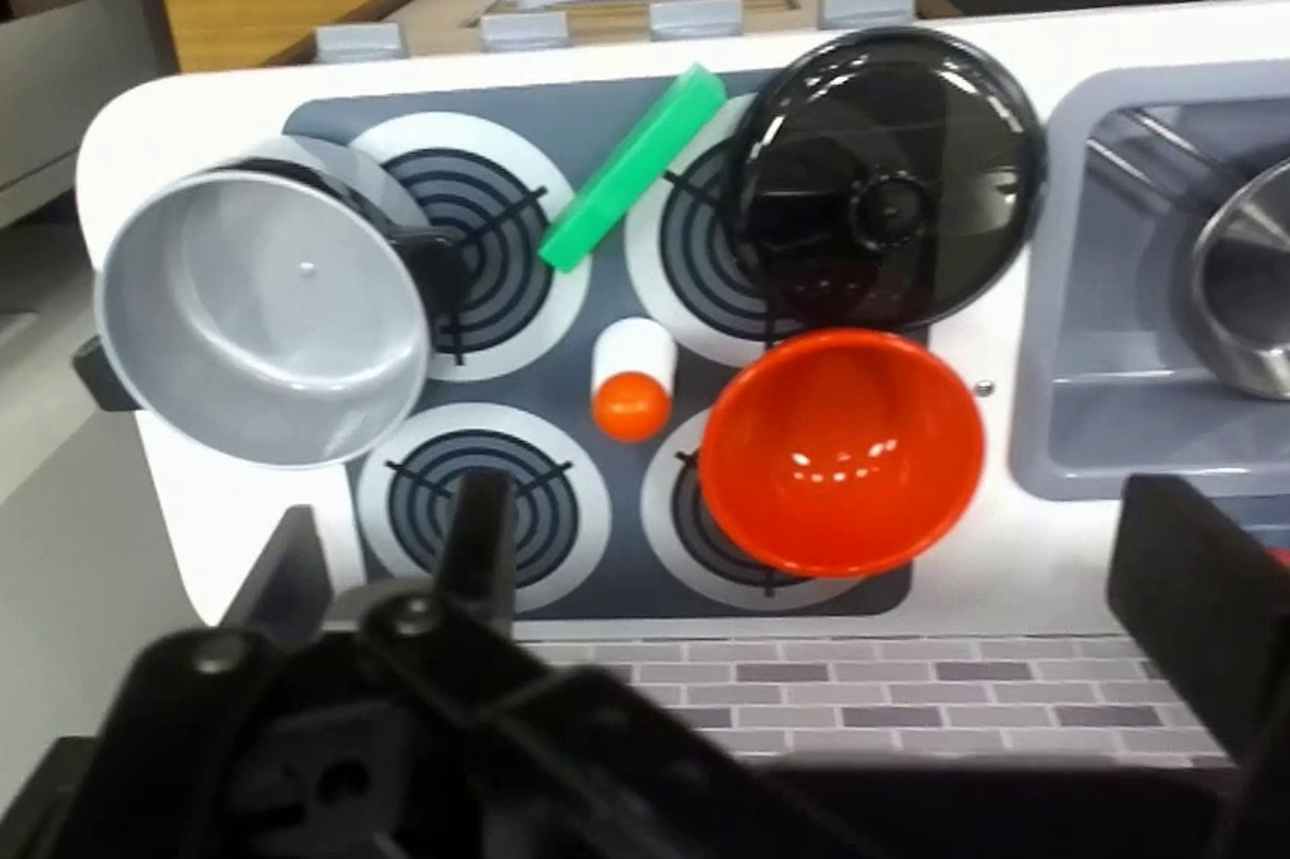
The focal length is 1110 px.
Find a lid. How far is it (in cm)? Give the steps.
Position in the image: (840, 163)
Opposite edges: (736, 259), (1030, 102)
Apparent size = sqrt((1030 - 736)^2 + (259 - 102)^2) = 333 px
Physical size: about 12.2 cm
Depth = focal length * physical size / apparent size = 1110 * 12.2 / 333 = 40.7 cm
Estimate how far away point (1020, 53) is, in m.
0.408
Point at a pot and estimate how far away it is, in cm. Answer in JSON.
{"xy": [265, 320], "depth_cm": 48.5}
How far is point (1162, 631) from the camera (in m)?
0.147
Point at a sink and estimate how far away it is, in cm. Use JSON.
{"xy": [1249, 447], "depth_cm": 50.0}
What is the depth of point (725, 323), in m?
0.465
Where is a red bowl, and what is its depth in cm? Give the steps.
Position in the image: (840, 455)
Opposite edges: (698, 449), (985, 457)
Apparent size = sqrt((985 - 698)^2 + (457 - 449)^2) = 287 px
Physical size: about 11.0 cm
Depth = focal length * physical size / apparent size = 1110 * 11.0 / 287 = 42.5 cm
